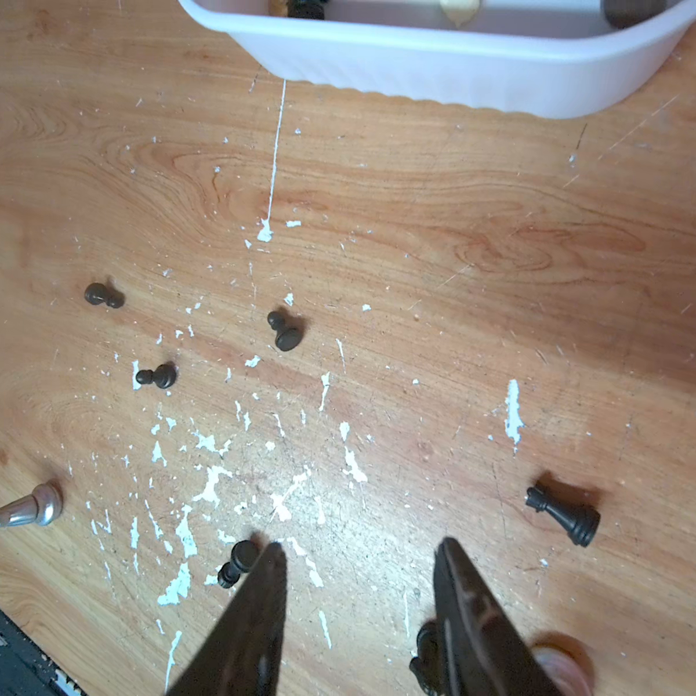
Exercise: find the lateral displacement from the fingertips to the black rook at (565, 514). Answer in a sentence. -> The TCP must translate sideways to align with the black rook at (565, 514), by 0.088 m to the right.
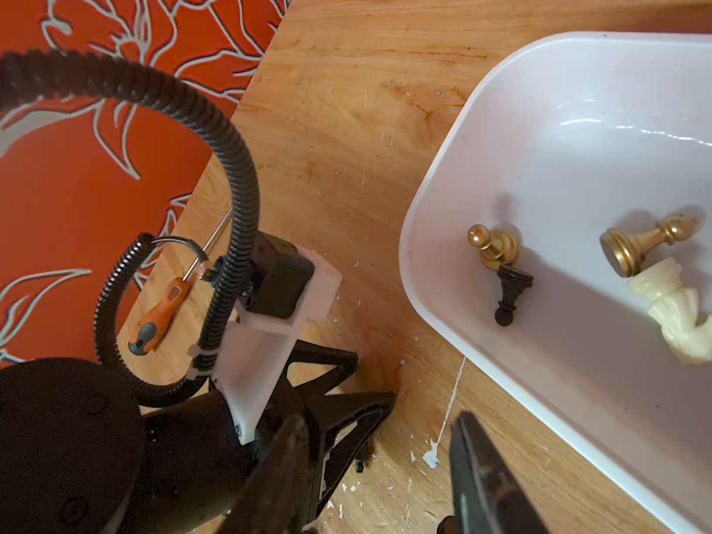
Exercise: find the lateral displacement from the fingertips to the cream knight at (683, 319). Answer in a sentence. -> The TCP must translate sideways to align with the cream knight at (683, 319), by 0.136 m to the right.
